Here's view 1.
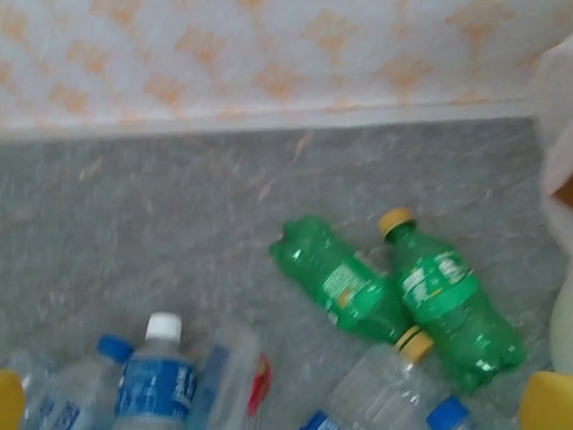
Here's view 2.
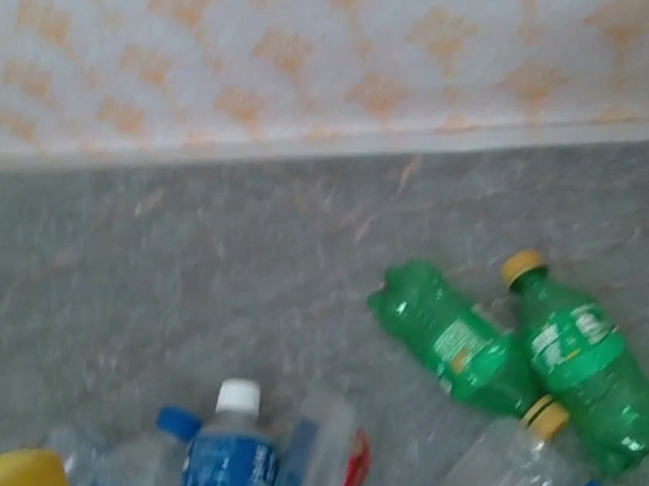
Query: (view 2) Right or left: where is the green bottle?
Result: Right
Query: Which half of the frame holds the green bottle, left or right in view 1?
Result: Right
